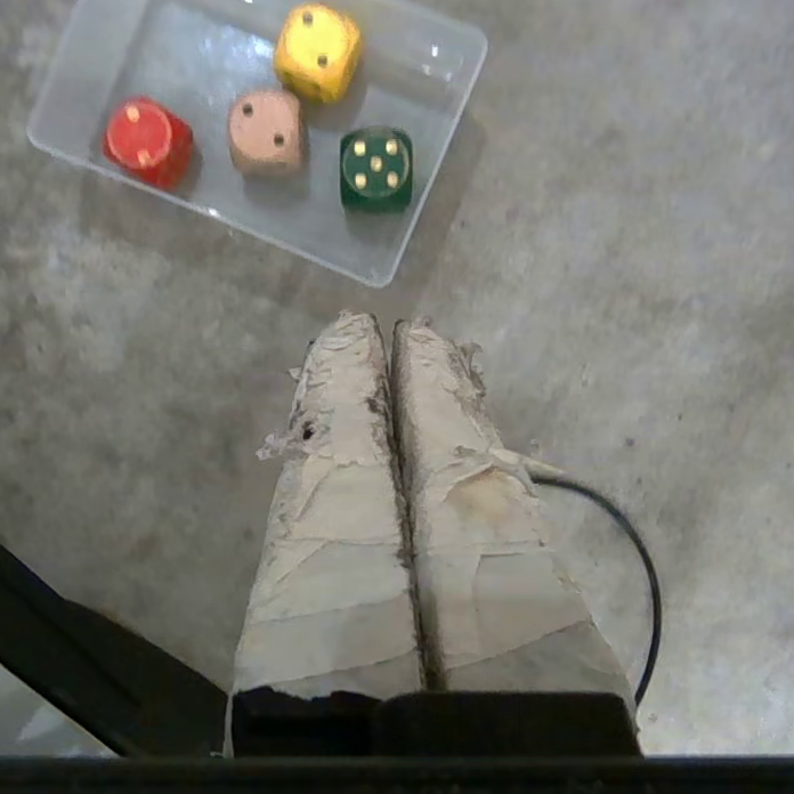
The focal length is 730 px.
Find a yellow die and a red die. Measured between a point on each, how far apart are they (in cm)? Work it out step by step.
Yellow die: at (318, 50), depth ≈ 49.3 cm
Red die: at (147, 139), depth ≈ 50.5 cm
Difference in the image plane ≈ 13.1 cm
Depth difference = 50.5 - 49.3 = 1.2 cm
Straight-line distance = sqrt(difference in the image plane^2 + depth difference^2) = sqrt(13.1^2 + 1.2^2) = 13.2 cm
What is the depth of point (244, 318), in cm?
56.0
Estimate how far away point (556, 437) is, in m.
0.55
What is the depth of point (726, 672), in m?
0.55
